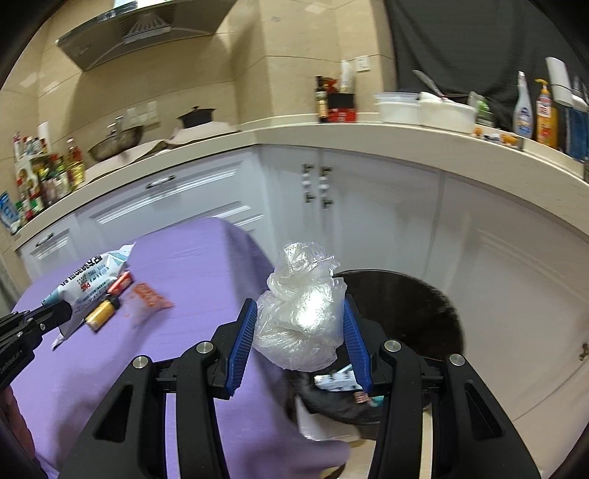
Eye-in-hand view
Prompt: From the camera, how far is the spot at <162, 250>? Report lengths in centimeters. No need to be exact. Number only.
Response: 39

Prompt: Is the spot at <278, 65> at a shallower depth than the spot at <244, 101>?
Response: yes

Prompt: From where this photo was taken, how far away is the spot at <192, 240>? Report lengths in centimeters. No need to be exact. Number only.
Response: 41

